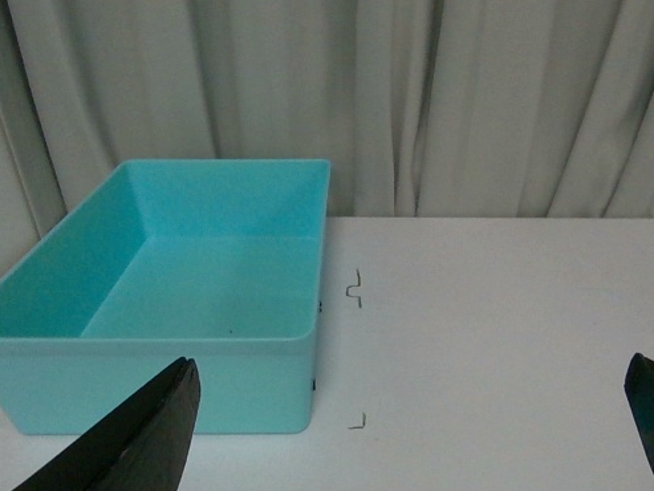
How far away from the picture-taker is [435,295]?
0.554m

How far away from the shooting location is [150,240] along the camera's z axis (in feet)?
2.122

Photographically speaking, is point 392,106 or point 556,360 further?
point 392,106

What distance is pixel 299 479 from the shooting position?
372 millimetres

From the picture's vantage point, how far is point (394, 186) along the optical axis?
63.1cm

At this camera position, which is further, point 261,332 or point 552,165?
point 552,165

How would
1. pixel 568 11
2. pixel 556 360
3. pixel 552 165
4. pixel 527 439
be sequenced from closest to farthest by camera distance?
pixel 527 439, pixel 556 360, pixel 568 11, pixel 552 165

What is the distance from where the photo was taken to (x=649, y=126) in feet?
1.921

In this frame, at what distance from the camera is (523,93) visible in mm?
569

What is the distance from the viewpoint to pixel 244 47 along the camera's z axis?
0.561 meters

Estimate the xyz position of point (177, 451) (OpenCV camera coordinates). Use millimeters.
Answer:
(-26, 36, 93)

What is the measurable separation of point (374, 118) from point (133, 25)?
268mm

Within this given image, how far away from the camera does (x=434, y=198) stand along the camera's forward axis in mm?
643

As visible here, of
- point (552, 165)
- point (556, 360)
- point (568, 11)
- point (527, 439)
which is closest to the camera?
point (527, 439)

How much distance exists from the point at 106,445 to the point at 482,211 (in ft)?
2.016

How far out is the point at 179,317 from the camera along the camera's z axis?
1.700 feet

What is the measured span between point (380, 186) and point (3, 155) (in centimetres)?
41.3

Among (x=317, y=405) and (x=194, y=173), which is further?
(x=194, y=173)

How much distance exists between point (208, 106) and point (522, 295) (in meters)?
0.401

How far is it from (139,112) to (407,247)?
0.345m

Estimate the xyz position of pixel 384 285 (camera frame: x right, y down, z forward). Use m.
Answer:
(0.062, 0.044, 0.570)

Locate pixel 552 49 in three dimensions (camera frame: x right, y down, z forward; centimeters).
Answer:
(24.3, -21.1, 55.7)

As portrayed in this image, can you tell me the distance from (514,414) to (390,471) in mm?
115
